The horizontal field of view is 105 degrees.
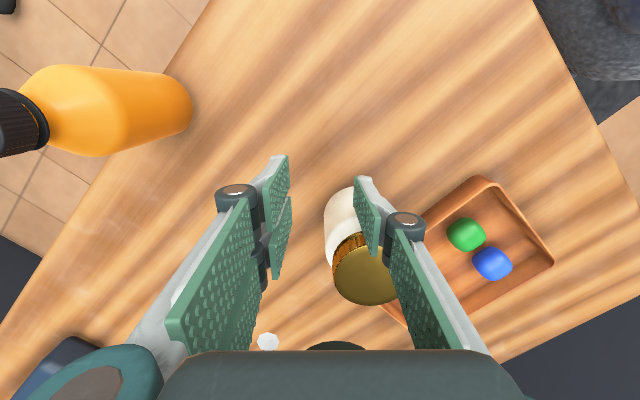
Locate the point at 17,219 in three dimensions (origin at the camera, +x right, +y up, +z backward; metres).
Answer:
(-1.457, -0.094, -1.180)

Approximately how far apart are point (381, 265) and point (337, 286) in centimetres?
3.7

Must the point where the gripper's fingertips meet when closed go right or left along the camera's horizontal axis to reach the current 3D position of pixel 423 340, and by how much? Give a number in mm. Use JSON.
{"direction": "right", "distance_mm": 34}

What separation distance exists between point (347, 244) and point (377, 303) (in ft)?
0.181

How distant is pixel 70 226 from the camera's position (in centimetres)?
28.0

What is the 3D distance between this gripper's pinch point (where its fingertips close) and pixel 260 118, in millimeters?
113

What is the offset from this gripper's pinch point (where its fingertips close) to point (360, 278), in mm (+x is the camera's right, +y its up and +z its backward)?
(28, -55, -6)

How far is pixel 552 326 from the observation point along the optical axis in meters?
0.351

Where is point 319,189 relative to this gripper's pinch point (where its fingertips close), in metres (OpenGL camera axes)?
(-0.002, 0.014, -0.086)

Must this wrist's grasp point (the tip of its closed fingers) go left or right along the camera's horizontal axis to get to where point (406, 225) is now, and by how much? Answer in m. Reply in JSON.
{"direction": "right", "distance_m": 0.041}

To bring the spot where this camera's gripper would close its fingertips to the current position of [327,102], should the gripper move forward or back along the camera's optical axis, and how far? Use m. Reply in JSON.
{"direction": "forward", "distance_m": 0.050}

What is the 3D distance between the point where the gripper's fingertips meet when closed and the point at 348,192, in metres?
0.074

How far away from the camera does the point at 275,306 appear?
0.332 metres

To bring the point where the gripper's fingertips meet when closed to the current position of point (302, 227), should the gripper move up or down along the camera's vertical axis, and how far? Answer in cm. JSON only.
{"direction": "down", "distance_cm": 2.9}

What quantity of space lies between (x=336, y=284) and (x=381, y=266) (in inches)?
1.43

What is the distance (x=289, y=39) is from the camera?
0.674 ft

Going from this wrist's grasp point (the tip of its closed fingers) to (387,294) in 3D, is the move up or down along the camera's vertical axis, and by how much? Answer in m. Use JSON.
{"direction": "down", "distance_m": 0.070}

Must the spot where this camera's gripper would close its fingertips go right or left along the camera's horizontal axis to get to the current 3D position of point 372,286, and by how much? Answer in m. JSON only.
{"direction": "right", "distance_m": 0.038}

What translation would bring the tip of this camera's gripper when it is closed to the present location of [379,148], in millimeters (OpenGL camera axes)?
(58, 54, -68)

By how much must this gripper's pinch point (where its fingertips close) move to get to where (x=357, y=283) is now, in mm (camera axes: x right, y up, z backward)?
(26, -60, -8)
